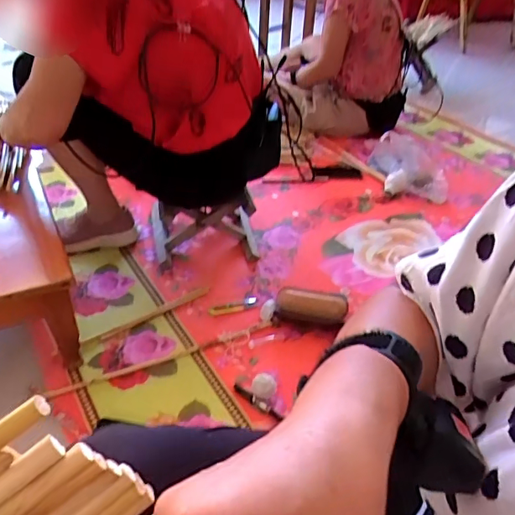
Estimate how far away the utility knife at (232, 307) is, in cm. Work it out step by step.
Edge pixels: (209, 313), (257, 301)
Actual span across the line of sight ≈ 11.2 cm
Apparent span = √((257 - 209)² + (313 - 301)²) = 49 px
Focal length ≈ 490 px
Distance from the camera = focal length × actual span / apparent span = 490 × 11.2 / 49 = 112.0 cm
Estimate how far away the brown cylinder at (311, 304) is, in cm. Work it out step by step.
Edge pixels: (274, 302), (348, 311)
Actual span across the line of sight ≈ 16.3 cm
Apparent span = √((348 - 274)² + (311 - 302)²) = 75 px
Distance from the camera = focal length × actual span / apparent span = 490 × 16.3 / 75 = 106.5 cm
